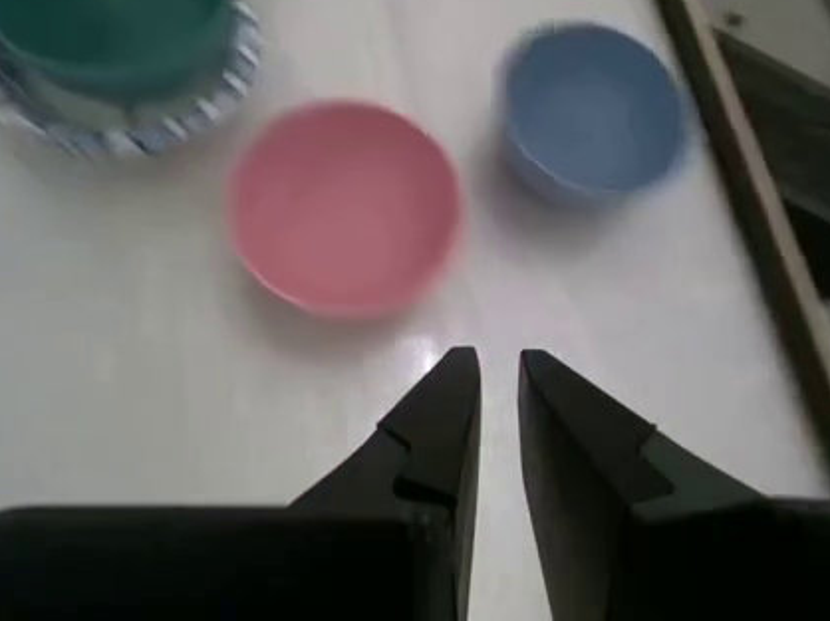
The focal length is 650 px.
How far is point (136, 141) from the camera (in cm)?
41.2
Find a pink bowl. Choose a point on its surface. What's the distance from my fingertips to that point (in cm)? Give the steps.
Where the fingertips would meet: pixel (493, 377), depth ~ 10.9 cm
Pink bowl: pixel (344, 193), depth ~ 46.8 cm
Ahead = object depth - fingertip depth = 46.8 - 10.9 = 35.9 cm
Right of the fingertips ~ -7.3 cm
Down from the fingertips ~ -7.2 cm
Total distance = sqrt(ahead**2 + right**2 + down**2) = sqrt(35.9**2 + (-7.3)**2 + (-7.2)**2) = 37.3 cm
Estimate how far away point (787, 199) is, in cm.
88.8
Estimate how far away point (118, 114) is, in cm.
45.2
